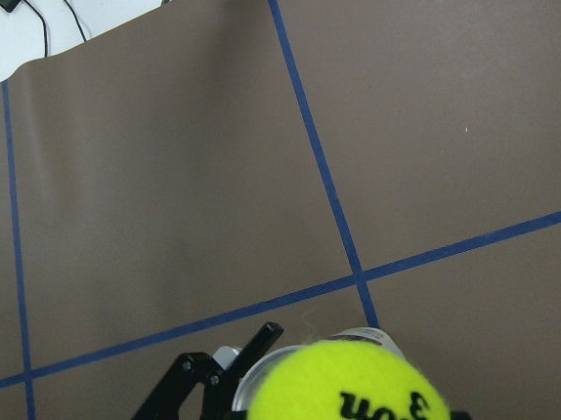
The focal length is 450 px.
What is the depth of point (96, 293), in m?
0.513
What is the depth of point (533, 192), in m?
0.412
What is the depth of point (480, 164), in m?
0.430
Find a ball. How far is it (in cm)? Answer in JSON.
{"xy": [337, 380], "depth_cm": 13.0}
